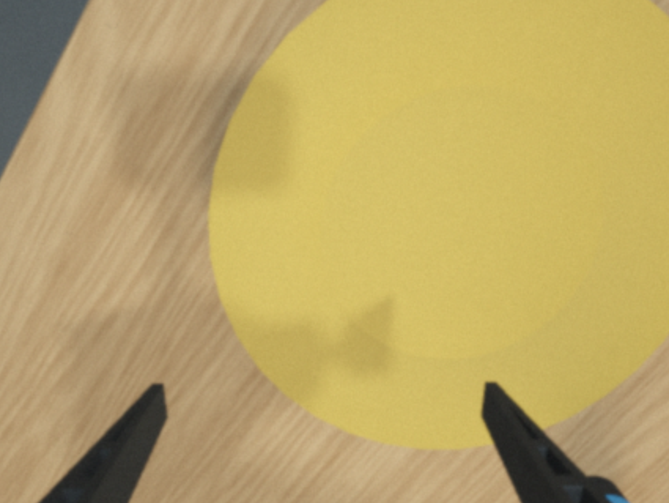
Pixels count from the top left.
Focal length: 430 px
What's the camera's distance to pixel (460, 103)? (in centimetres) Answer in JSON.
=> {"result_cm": 20.5}
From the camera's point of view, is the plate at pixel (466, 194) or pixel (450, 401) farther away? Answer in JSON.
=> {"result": "pixel (450, 401)"}
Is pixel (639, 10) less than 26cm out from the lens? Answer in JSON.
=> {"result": true}
